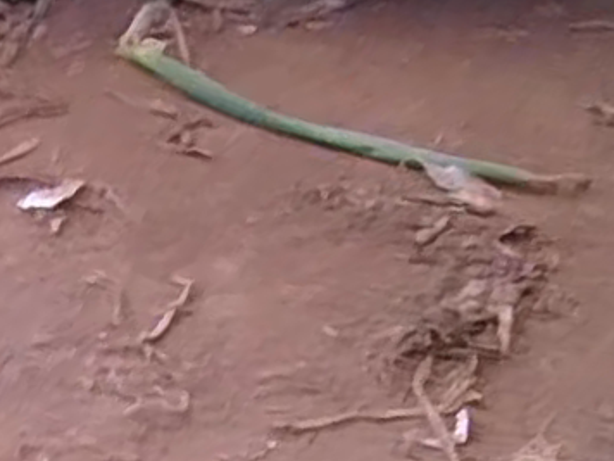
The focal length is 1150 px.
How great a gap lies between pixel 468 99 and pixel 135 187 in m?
0.36

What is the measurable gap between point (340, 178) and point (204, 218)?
4.53 inches

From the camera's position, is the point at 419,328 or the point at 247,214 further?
the point at 247,214

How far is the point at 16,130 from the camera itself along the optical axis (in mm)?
1003

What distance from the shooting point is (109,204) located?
0.88 m

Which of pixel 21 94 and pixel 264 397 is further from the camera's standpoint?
pixel 21 94

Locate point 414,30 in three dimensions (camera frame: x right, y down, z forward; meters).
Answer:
(0.104, -0.193, 1.129)

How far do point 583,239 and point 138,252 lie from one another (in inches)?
12.82

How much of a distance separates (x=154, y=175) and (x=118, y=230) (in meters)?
0.08

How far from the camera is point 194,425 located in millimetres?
685

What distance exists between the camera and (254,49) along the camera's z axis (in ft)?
3.88

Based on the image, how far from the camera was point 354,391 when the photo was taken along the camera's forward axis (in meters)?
0.71

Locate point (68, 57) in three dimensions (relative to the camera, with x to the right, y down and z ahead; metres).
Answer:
(-0.233, -0.169, 1.117)

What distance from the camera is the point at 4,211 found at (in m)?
0.88

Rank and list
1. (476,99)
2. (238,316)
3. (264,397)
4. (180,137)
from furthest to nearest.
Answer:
(476,99) > (180,137) > (238,316) > (264,397)

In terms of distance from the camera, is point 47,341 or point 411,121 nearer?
point 47,341

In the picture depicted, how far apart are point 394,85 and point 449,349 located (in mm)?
441

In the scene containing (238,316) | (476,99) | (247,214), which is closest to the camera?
(238,316)

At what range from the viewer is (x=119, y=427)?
0.68m

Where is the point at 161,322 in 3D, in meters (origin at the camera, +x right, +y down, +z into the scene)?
(-0.097, 0.061, 0.760)

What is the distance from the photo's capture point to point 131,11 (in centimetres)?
115.4

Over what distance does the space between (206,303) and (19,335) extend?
12.9cm

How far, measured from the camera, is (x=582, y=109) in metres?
1.03
